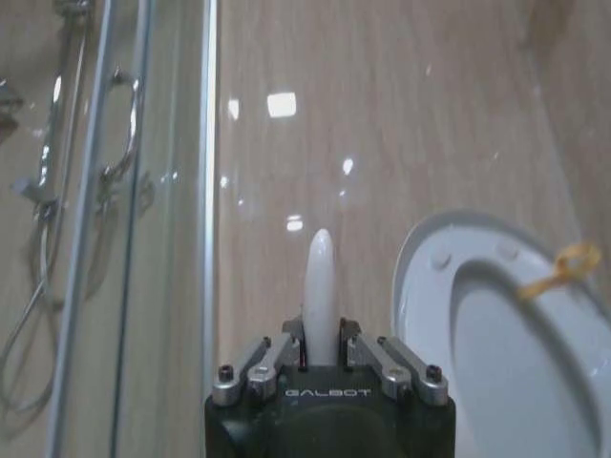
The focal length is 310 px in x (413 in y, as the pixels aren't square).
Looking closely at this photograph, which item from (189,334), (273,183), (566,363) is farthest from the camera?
(273,183)

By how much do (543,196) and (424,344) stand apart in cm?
69.4

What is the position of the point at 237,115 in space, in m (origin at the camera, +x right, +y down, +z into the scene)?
(-0.236, -0.298, 1.038)

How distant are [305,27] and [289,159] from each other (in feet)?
1.395

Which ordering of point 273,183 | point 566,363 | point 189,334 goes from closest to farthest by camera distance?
point 566,363
point 189,334
point 273,183

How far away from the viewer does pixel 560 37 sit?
960 mm

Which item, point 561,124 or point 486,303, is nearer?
point 486,303

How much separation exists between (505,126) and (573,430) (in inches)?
29.36

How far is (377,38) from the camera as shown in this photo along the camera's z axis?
1117 mm

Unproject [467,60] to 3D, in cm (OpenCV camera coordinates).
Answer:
(56.7, -46.1, 108.3)

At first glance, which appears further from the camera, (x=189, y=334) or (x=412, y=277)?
(x=189, y=334)

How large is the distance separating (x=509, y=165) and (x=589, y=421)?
63.8 centimetres

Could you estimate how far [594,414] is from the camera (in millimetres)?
482

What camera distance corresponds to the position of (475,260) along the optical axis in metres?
0.601

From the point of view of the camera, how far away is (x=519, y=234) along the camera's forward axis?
0.622 metres

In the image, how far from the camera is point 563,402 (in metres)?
0.518

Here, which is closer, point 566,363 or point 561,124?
point 566,363

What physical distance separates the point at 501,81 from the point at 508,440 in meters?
0.915

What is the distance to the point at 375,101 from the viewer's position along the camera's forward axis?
1041 millimetres

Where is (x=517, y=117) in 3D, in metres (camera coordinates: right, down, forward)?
(0.699, -0.290, 1.012)

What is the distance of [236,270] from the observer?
2.877 feet

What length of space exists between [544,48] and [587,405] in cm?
92.1

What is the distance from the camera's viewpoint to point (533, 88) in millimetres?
1044
